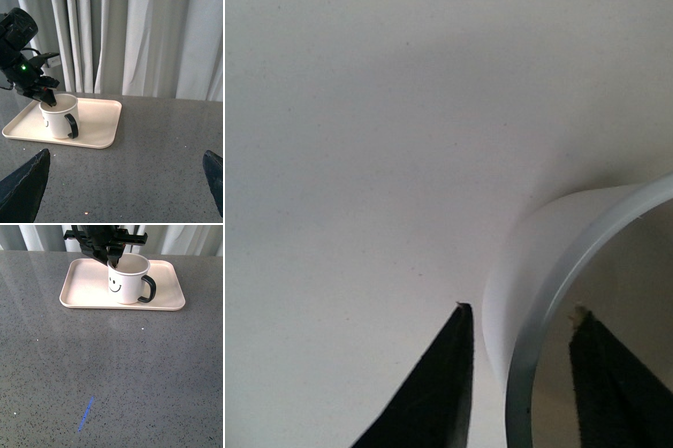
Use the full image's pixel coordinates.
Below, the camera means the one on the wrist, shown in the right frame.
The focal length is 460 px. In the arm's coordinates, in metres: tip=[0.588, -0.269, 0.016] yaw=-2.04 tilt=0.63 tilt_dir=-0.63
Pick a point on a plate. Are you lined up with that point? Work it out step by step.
Plate: at (344, 113)
Spot straight below the gripper: (519, 320)
Offset right in the image: about -0.051 m
Offset up in the image: about 0.065 m
Image right, in the arm's axes = (cos(yaw), sin(yaw)) = (cos(-2.04), sin(-2.04)) = (-0.452, -0.892)
Image up, in the arm's axes = (-sin(yaw), cos(yaw)) = (0.892, -0.452)
Move = offset right * image right + offset up * image up = -0.051 * (-0.452, -0.892) + 0.065 * (0.892, -0.452) = (0.081, 0.016) m
New position = tip + move = (0.588, -0.269) + (0.081, 0.016) = (0.669, -0.253) m
Distance to move = sqrt(0.081^2 + 0.016^2) = 0.083 m
Lined up (within 0.02 m)? 0.083 >= 0.02, so no
